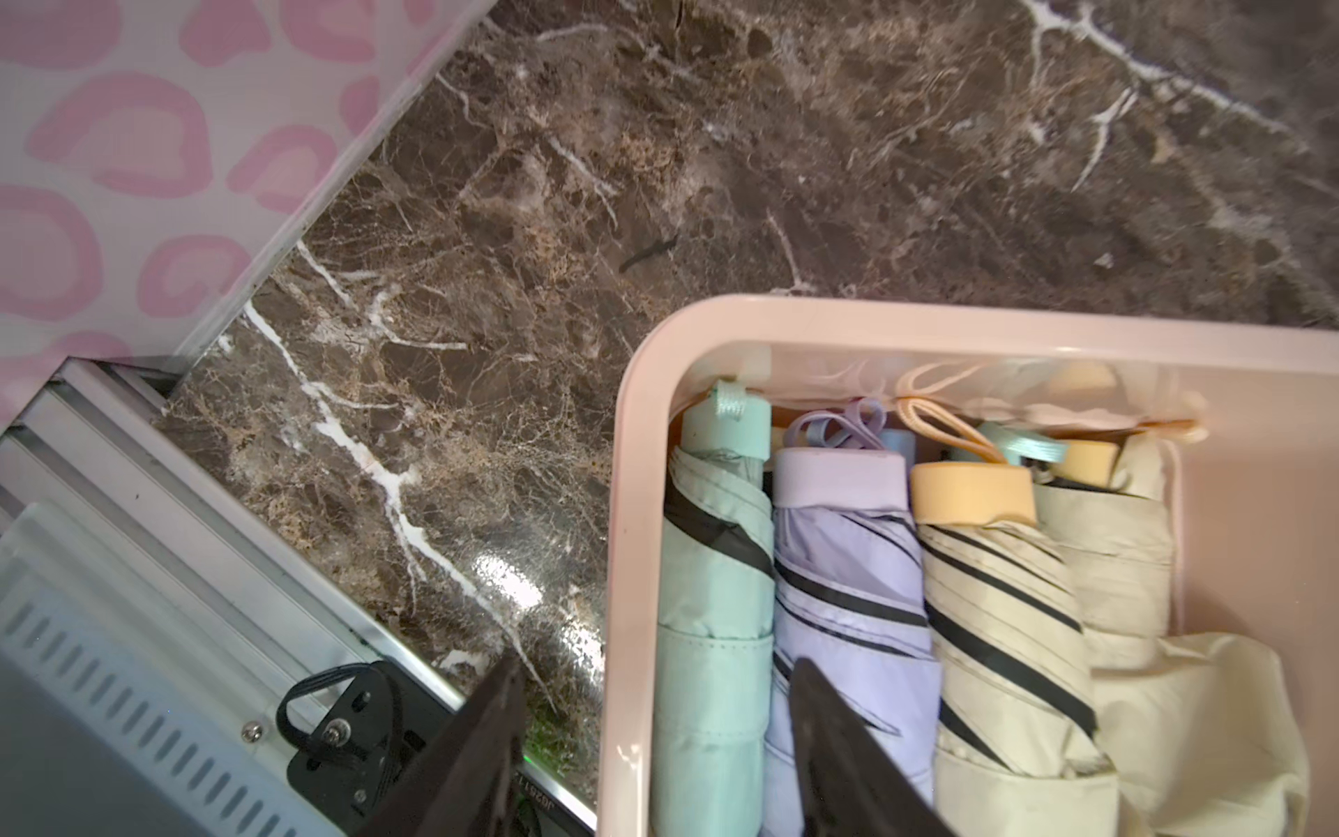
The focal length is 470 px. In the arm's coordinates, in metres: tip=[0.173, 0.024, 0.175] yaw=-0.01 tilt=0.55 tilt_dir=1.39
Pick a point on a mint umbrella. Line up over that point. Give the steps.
Mint umbrella: pixel (714, 579)
Where the gripper would land: (646, 641)
Error right in the image ≈ 0.028 m
Error up in the image ≈ 0.002 m
Image right, in the arm's axes = (cos(yaw), sin(yaw)) = (cos(-0.01), sin(-0.01)) = (1.000, -0.010)
Image up, in the arm's axes = (-sin(yaw), cos(yaw)) = (0.010, 1.000)
Move = error right × image right + error up × image up = 0.028 × (1.000, -0.010) + 0.002 × (0.010, 1.000) = (0.028, 0.002) m
New position = tip + move = (0.173, 0.024) + (0.028, 0.002) = (0.201, 0.026) m
Length of the move = √(0.028² + 0.002²) = 0.028 m
Lined up before moving (within 0.02 m)? 0.028 ≥ 0.02, so no
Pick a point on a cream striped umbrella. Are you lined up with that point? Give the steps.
Cream striped umbrella: pixel (1000, 601)
Where the gripper would land: (646, 641)
Error right in the image ≈ 0.133 m
Error up in the image ≈ -0.008 m (as if seen from straight overhead; perspective puts the point's pixel above the landing spot)
Image right, in the arm's axes = (cos(yaw), sin(yaw)) = (cos(-0.01), sin(-0.01)) = (1.000, -0.010)
Image up, in the arm's axes = (-sin(yaw), cos(yaw)) = (0.010, 1.000)
Move = error right × image right + error up × image up = 0.133 × (1.000, -0.010) + (-0.008) × (0.010, 1.000) = (0.133, -0.009) m
New position = tip + move = (0.173, 0.024) + (0.133, -0.009) = (0.306, 0.015) m
Length of the move = √(0.133² + (-0.009)²) = 0.133 m
Lined up (within 0.02 m)? 0.133 ≥ 0.02, so no
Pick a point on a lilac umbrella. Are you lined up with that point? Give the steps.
Lilac umbrella: pixel (846, 565)
Where the gripper would land: (646, 641)
Error right in the image ≈ 0.080 m
Error up in the image ≈ 0.005 m
Image right, in the arm's axes = (cos(yaw), sin(yaw)) = (cos(-0.01), sin(-0.01)) = (1.000, -0.010)
Image up, in the arm's axes = (-sin(yaw), cos(yaw)) = (0.010, 1.000)
Move = error right × image right + error up × image up = 0.080 × (1.000, -0.010) + 0.005 × (0.010, 1.000) = (0.080, 0.004) m
New position = tip + move = (0.173, 0.024) + (0.080, 0.004) = (0.253, 0.028) m
Length of the move = √(0.080² + 0.004²) = 0.080 m
Lined up (within 0.02 m)? 0.080 ≥ 0.02, so no
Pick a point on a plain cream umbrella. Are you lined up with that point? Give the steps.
Plain cream umbrella: pixel (1115, 565)
Where the gripper would land: (646, 641)
Error right in the image ≈ 0.223 m
Error up in the image ≈ -0.006 m (as if seen from straight overhead; perspective puts the point's pixel above the landing spot)
Image right, in the arm's axes = (cos(yaw), sin(yaw)) = (cos(-0.01), sin(-0.01)) = (1.000, -0.010)
Image up, in the arm's axes = (-sin(yaw), cos(yaw)) = (0.010, 1.000)
Move = error right × image right + error up × image up = 0.223 × (1.000, -0.010) + (-0.006) × (0.010, 1.000) = (0.223, -0.008) m
New position = tip + move = (0.173, 0.024) + (0.223, -0.008) = (0.396, 0.016) m
Length of the move = √(0.223² + (-0.008)²) = 0.223 m
Lined up (within 0.02 m)? 0.223 ≥ 0.02, so no
